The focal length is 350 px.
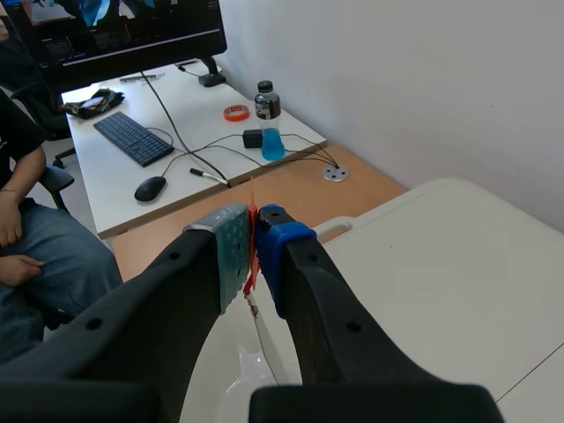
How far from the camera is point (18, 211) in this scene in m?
1.038

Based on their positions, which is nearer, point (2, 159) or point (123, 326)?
point (123, 326)

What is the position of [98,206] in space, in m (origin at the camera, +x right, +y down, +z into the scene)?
(-0.503, -0.007, 0.912)

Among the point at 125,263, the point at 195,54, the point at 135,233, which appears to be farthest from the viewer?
the point at 195,54

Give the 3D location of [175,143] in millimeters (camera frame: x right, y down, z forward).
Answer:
(-362, -215, 1119)

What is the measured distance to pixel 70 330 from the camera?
2.44 inches

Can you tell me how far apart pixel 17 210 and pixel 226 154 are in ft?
2.153

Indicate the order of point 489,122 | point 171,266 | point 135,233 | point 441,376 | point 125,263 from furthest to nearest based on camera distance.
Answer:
1. point 135,233
2. point 125,263
3. point 489,122
4. point 441,376
5. point 171,266

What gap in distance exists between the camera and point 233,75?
1.551 metres

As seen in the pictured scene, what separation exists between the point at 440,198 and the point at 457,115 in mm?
245

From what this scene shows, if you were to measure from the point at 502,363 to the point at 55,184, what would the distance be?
1.280m

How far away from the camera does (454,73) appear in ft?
2.146

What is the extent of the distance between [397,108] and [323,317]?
0.828 metres

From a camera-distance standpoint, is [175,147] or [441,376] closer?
[441,376]

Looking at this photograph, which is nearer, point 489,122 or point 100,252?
point 489,122

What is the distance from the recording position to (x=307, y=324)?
0.260 ft

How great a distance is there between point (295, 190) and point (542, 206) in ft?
1.746

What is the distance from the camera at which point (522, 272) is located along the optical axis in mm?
435

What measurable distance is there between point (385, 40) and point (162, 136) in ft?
2.506

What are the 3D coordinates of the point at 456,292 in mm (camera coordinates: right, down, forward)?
(208, 102, 422)

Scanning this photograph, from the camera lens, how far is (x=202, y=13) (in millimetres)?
1148

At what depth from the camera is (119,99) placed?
1377 mm

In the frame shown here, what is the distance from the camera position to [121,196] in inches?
36.91
